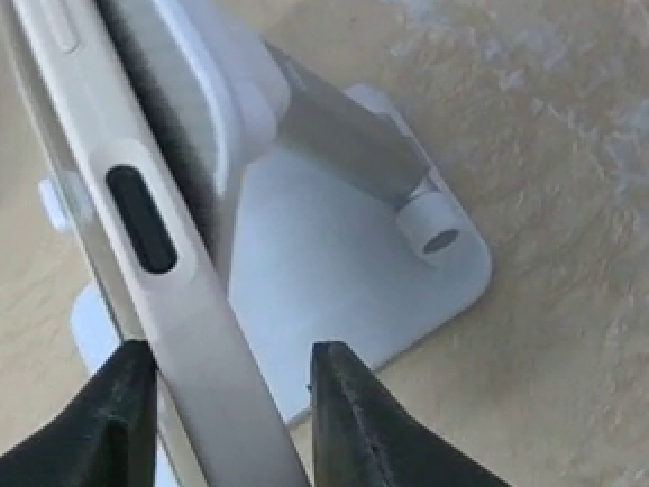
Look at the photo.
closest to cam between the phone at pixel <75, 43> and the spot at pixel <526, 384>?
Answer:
The phone at pixel <75, 43> is closer.
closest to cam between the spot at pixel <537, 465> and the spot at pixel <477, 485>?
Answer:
The spot at pixel <477, 485> is closer.
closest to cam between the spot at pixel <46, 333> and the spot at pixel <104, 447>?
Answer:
The spot at pixel <104, 447> is closer.
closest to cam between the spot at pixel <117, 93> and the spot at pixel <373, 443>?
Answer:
The spot at pixel <373, 443> is closer.
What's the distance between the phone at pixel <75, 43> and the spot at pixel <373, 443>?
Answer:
7.9 cm
